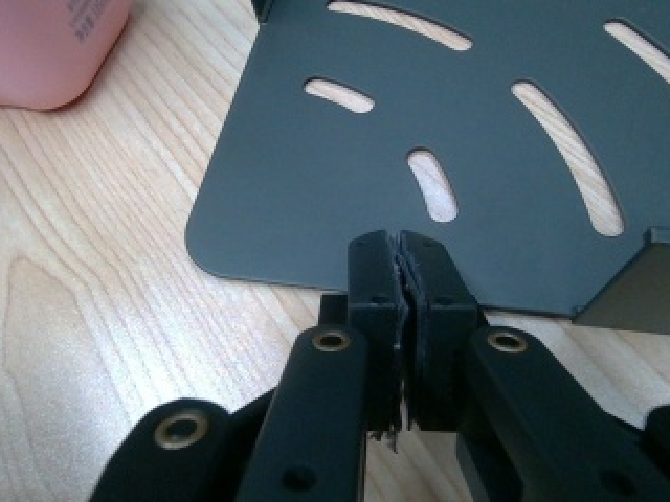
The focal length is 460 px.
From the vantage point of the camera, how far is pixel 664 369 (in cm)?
9.7

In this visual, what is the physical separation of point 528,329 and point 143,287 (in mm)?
99

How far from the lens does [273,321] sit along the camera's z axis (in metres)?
0.115

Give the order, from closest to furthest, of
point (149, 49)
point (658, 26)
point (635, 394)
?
point (635, 394) → point (658, 26) → point (149, 49)

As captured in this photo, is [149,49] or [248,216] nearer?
[248,216]

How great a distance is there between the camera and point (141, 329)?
0.391ft

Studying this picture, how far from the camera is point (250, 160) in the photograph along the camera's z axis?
138 mm

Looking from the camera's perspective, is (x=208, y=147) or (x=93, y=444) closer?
(x=93, y=444)

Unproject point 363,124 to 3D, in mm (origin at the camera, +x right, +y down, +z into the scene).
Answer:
(9, -39, 138)

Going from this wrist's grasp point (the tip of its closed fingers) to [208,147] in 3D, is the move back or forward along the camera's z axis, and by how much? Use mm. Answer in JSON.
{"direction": "forward", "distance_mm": 32}

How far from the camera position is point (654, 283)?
0.258 ft

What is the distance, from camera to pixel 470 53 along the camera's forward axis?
14.6 cm

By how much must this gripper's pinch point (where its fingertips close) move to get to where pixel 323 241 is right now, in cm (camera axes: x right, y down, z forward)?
(-1.5, -0.9, 1.0)

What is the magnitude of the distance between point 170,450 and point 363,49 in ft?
0.455

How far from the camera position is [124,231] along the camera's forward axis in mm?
134

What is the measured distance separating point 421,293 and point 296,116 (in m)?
0.087

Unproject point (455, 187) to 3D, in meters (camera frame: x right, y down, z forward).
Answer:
(0.033, -0.018, 0.124)

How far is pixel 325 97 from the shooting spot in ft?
0.479

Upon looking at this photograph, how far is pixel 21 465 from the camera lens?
108 mm

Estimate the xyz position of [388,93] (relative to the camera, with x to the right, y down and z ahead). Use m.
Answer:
(0.017, -0.050, 0.143)

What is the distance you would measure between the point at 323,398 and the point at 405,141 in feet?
0.307

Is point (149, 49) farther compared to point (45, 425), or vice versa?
point (149, 49)

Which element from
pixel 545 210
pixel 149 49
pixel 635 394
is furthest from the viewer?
pixel 149 49

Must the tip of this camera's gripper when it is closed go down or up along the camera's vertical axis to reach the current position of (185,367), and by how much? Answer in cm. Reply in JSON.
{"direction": "down", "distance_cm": 2.2}

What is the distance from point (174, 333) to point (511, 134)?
107 millimetres

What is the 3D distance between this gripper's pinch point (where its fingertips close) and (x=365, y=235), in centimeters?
1.1
